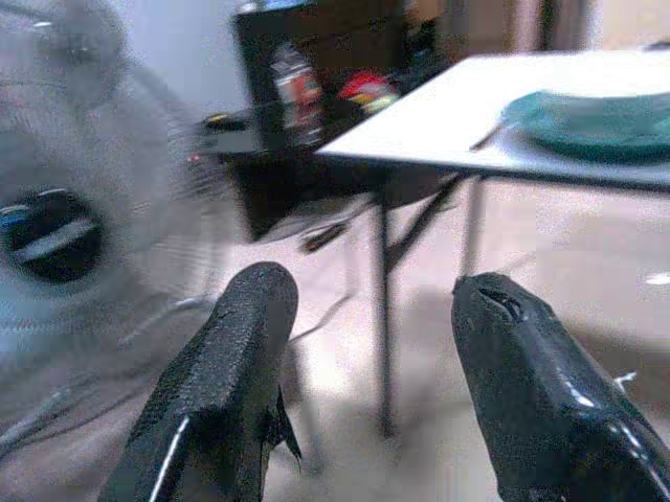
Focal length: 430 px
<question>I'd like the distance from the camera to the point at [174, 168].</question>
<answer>43.5 centimetres.</answer>
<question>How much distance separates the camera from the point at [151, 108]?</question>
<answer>41.5 centimetres.</answer>
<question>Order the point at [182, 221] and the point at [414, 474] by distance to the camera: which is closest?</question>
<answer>The point at [182, 221].</answer>
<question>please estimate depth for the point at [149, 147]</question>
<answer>41.4 centimetres.</answer>
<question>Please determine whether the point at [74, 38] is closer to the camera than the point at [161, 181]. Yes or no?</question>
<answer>Yes.</answer>
